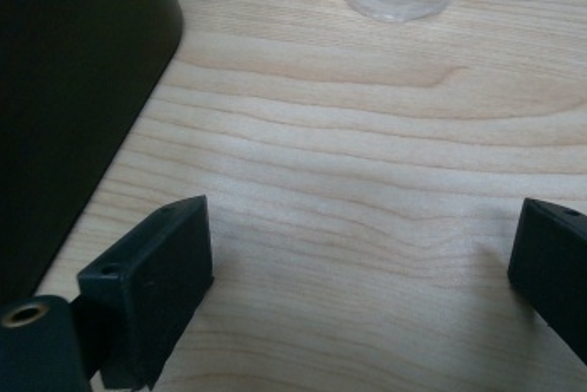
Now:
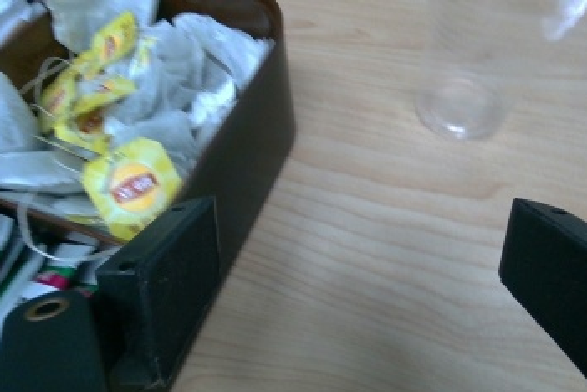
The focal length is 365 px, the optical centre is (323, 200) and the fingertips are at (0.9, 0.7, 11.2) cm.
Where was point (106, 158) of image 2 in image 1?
out of view
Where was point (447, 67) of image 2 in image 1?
out of view
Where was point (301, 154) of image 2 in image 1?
[191, 55]
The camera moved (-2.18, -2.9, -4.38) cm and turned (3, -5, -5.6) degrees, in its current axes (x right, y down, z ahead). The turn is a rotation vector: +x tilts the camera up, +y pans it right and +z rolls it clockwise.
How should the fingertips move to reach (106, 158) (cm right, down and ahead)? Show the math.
Same point in image 1: out of view, so can't triangulate
Estimated depth ≈ 12.0 cm
Right of the camera = (x − centre x) × depth ÷ focal length = (106 − 323) × 12.0 ÷ 365 = -7.1 cm
Down from the camera = (y − centre y) × depth ÷ focal length = (158 − 200) × 12.0 ÷ 365 = -1.4 cm
Offset = (right, down, depth) − fingertips = (-7.1, -1.4, 12.0) − (0.9, 0.7, 11.2) = (-8.0, -2.1, 0.8) cm
Between the fingers? no
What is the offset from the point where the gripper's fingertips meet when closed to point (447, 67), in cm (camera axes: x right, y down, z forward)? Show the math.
Same point in image 1: out of view, so can't triangulate
Estimated depth ≈ 16.7 cm
Right of the camera = (x − centre x) × depth ÷ focal length = (447 − 323) × 16.7 ÷ 365 = 5.7 cm
Down from the camera = (y − centre y) × depth ÷ focal length = (67 − 200) × 16.7 ÷ 365 = -6.1 cm
Offset = (right, down, depth) − fingertips = (5.7, -6.1, 16.7) − (0.9, 0.7, 11.2) = (4.8, -6.8, 5.5) cm
Between the fingers? no
